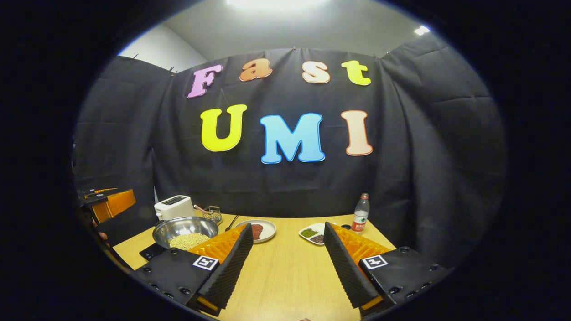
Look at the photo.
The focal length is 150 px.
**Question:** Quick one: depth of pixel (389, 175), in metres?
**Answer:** About 0.728 m

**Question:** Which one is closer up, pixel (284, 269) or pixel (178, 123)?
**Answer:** Pixel (284, 269)

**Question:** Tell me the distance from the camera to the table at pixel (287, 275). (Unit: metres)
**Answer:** About 0.324 m

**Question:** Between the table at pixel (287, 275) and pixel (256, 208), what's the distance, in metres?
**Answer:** About 0.549 m

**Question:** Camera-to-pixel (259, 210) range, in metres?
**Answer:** About 0.835 m

